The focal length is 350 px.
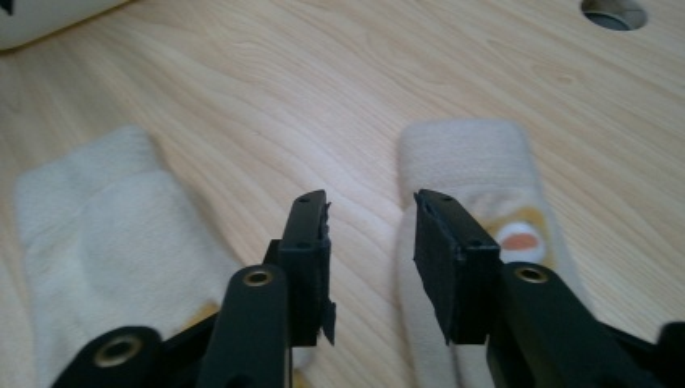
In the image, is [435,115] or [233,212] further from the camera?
[435,115]

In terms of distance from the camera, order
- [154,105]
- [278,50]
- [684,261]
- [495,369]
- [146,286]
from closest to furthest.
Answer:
[495,369] → [146,286] → [684,261] → [154,105] → [278,50]

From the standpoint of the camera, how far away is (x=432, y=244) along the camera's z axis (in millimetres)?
85

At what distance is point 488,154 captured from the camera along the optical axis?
0.212m

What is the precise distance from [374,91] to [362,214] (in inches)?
3.77

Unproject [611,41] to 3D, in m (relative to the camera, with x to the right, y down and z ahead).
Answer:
(0.205, -0.116, 0.266)

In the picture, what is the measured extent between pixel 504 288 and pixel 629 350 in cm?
2.2

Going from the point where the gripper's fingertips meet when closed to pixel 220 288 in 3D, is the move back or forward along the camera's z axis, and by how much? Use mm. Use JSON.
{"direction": "forward", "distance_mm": 49}

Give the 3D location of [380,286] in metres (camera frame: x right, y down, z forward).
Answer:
(0.019, 0.047, 0.175)

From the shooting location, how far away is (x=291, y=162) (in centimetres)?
21.4

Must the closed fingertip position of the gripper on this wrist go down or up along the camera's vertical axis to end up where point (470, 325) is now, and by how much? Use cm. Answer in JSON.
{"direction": "down", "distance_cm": 2.2}

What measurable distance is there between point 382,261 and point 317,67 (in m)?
0.153

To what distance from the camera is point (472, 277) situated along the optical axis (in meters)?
0.071

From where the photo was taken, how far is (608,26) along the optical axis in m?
0.288

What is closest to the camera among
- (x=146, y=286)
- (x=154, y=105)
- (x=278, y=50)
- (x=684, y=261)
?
(x=146, y=286)

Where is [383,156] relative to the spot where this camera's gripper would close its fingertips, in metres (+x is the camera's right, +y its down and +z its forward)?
(0.017, -0.030, 0.103)

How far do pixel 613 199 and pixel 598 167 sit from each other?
22mm

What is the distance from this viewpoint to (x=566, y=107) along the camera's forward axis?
0.765 ft

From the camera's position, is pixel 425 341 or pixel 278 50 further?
pixel 278 50

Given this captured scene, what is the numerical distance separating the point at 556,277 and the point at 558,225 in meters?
0.144

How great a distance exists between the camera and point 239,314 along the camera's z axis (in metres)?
0.059

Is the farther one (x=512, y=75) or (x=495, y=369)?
(x=512, y=75)

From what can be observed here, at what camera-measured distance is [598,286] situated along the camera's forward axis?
174 mm

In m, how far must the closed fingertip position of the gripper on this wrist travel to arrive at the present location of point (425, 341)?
0.085

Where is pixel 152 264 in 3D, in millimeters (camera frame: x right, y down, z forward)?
(-86, 32, 159)

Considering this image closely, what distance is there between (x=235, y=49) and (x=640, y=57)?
0.301 metres

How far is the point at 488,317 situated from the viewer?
0.074 meters
